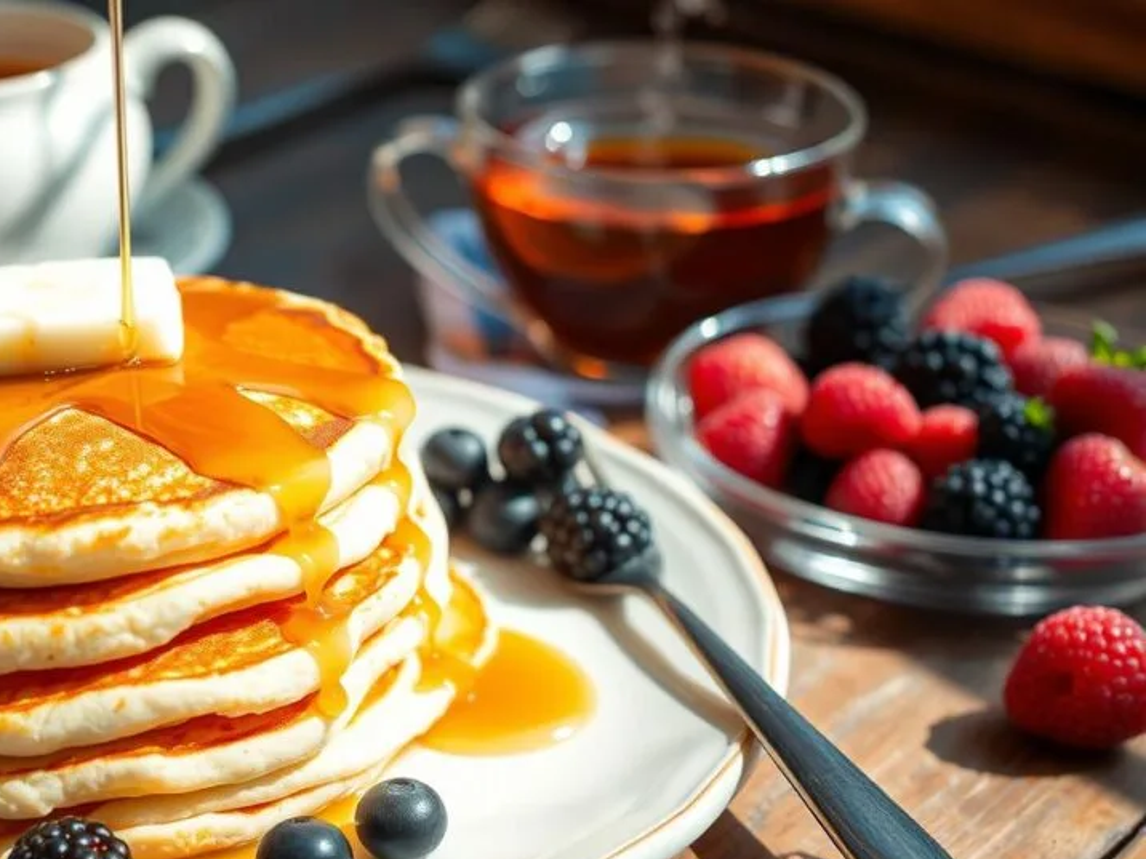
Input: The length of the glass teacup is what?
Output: Measured end to end, the glass teacup is approximately 12.6 centimeters.
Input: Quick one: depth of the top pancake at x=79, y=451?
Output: In this image, the depth of the top pancake at x=79, y=451 is roughly 45.7 centimeters.
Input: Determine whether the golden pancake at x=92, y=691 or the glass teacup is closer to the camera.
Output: Between the golden pancake at x=92, y=691 and the glass teacup, the lens is nearest to the golden pancake.
